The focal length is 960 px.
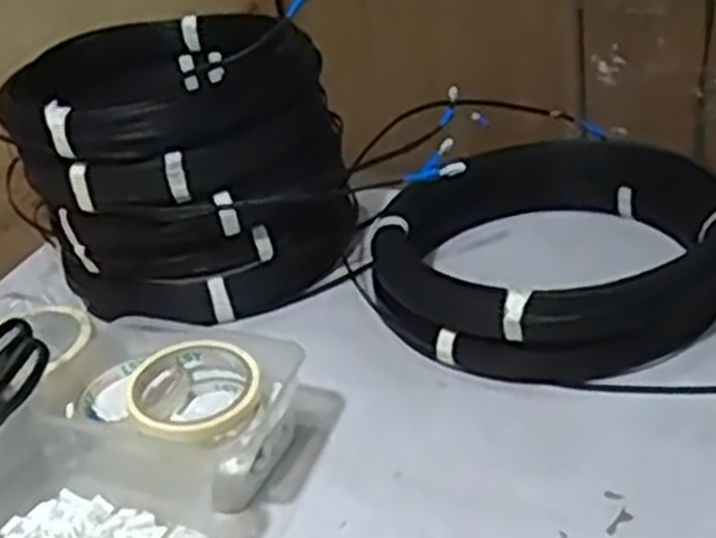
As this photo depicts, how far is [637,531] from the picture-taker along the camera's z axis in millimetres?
575

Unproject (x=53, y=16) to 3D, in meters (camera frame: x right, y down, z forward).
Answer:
(-0.368, -0.304, 1.172)

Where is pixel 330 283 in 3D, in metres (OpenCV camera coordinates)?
(-0.023, 0.013, 0.824)

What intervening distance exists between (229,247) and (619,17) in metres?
0.799

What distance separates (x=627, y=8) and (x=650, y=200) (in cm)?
59.1

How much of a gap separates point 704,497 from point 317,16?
3.742 ft

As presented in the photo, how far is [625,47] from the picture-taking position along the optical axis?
1381 mm

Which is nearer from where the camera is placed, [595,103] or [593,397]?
[593,397]

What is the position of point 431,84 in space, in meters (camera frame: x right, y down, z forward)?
(0.116, -0.289, 1.519)

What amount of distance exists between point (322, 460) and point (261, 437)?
0.208 feet

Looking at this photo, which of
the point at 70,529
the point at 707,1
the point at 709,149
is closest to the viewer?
the point at 70,529

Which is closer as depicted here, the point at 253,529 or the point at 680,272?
the point at 253,529

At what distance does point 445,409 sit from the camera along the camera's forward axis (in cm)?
70.0

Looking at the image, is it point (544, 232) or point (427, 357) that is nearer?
point (427, 357)

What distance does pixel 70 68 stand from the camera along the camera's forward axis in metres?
0.962

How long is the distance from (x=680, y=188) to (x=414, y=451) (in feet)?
1.120

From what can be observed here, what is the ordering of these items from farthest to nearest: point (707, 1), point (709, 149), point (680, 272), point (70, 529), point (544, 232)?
point (709, 149) → point (707, 1) → point (544, 232) → point (680, 272) → point (70, 529)

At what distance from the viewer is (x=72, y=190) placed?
0.788m

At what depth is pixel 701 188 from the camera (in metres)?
0.803

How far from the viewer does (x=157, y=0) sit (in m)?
1.524

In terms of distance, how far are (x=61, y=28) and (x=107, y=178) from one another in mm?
488

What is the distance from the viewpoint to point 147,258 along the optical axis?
0.809 metres

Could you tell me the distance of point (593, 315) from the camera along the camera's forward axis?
0.674 meters
